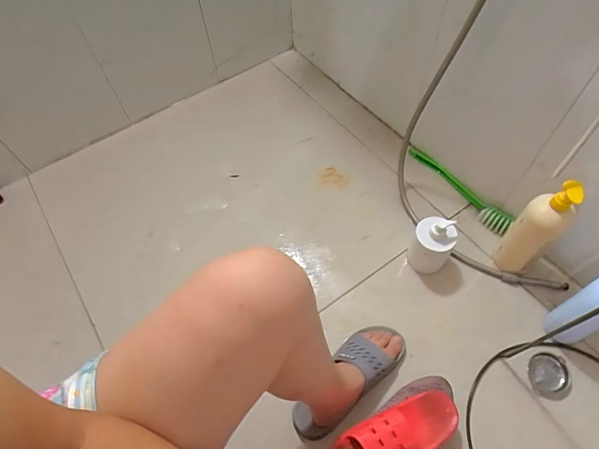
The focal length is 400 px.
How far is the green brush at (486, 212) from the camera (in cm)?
100.8
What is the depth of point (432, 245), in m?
0.810
